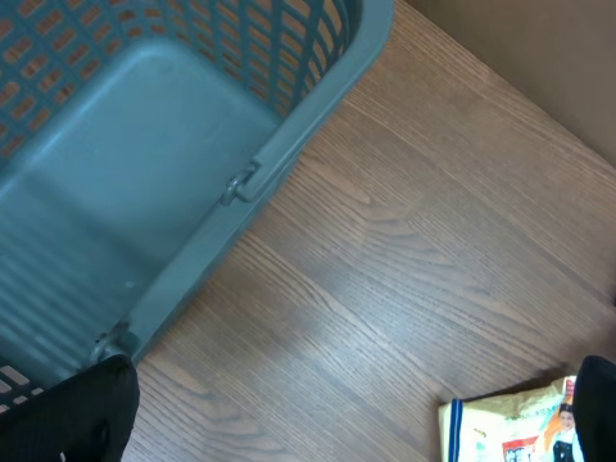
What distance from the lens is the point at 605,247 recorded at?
0.512 metres

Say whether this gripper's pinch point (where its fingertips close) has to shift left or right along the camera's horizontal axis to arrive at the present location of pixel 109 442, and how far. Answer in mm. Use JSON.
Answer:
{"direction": "left", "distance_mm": 49}

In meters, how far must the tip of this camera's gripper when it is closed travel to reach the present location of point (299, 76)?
0.342

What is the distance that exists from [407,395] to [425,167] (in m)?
0.277

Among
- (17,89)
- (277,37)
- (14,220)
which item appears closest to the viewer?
(277,37)

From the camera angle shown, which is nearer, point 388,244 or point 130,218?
point 130,218

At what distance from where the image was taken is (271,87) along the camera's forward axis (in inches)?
17.51

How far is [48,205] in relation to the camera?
463mm

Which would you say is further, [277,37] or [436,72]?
[436,72]

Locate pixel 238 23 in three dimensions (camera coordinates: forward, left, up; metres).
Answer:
(0.389, 0.063, 0.190)

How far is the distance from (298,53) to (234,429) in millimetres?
384

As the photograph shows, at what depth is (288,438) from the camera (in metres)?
0.455

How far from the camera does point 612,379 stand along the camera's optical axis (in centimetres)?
7.2

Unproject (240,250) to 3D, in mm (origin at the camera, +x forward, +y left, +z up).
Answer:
(487, 76, -23)

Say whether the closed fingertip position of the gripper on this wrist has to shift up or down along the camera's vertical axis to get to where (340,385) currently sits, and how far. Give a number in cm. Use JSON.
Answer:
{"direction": "down", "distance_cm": 14.0}

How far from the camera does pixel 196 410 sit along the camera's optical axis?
456 mm

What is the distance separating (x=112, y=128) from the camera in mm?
477

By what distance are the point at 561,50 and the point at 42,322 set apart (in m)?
0.637

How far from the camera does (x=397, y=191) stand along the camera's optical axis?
0.510m

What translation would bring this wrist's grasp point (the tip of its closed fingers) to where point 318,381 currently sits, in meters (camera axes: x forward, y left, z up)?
(0.372, -0.005, -0.135)

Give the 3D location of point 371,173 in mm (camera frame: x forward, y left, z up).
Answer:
(512, -80, 71)

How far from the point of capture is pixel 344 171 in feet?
1.676

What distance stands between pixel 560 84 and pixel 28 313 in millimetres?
655

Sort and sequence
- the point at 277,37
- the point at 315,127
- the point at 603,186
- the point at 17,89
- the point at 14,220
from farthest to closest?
the point at 603,186 > the point at 14,220 > the point at 17,89 > the point at 277,37 > the point at 315,127

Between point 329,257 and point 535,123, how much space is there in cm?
33.7

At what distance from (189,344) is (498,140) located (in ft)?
1.496

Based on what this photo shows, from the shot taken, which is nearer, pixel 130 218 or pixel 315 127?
pixel 315 127
